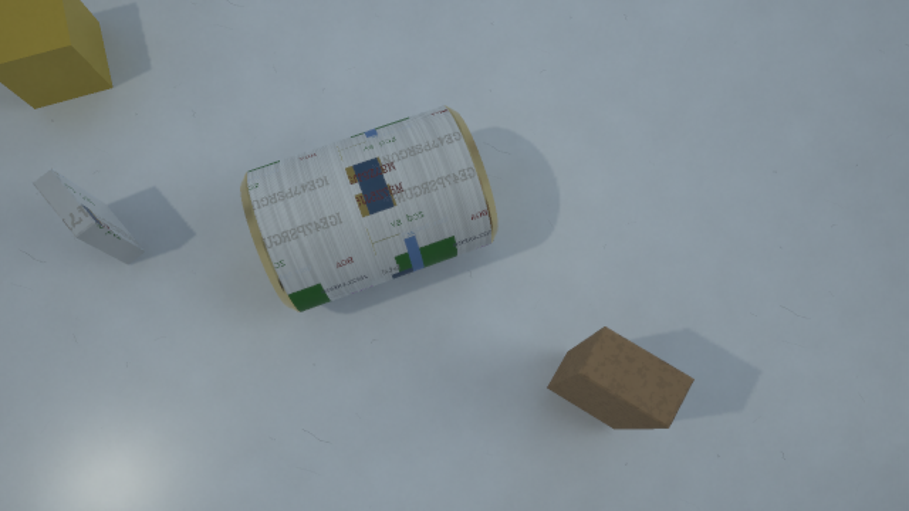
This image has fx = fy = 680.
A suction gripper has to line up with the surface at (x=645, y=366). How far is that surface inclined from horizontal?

about 0°

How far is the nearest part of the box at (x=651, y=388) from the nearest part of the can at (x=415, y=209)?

about 6.5 cm

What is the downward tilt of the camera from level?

about 75°

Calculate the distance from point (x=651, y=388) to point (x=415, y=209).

about 12.7 cm

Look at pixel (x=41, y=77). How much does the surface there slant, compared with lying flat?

about 90°

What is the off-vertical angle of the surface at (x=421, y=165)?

about 88°

